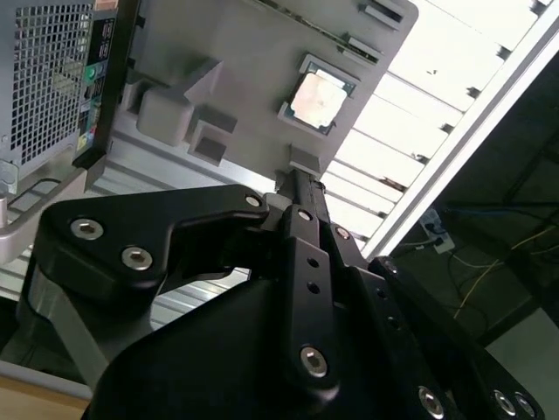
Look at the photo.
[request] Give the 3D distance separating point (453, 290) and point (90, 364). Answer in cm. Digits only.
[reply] 177.0
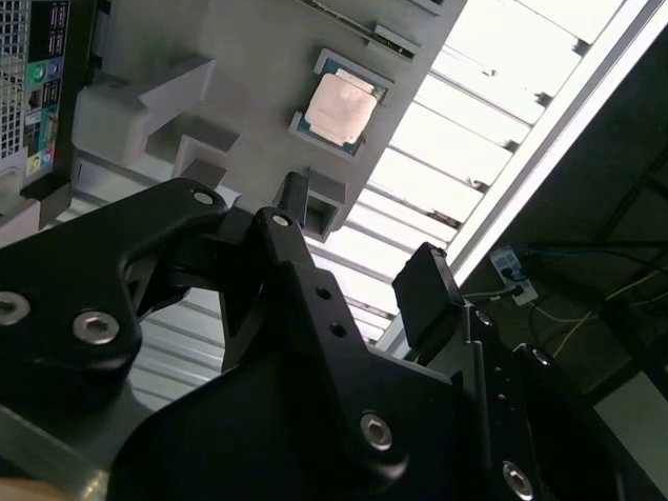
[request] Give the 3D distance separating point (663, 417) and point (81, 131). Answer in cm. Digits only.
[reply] 188.6
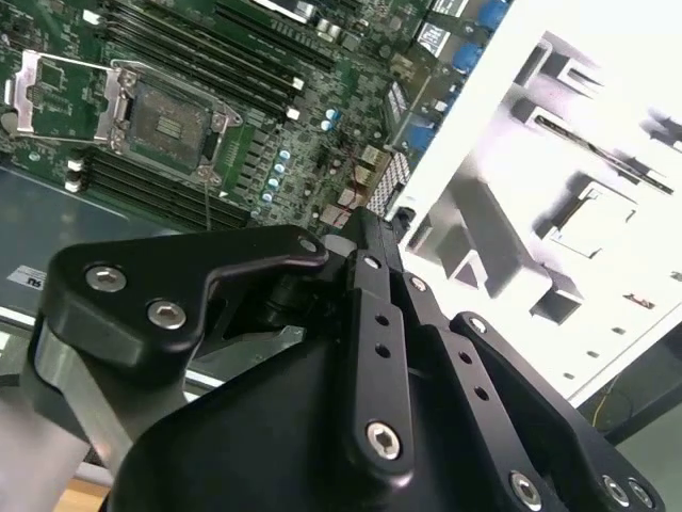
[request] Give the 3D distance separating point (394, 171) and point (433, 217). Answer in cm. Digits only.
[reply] 11.5
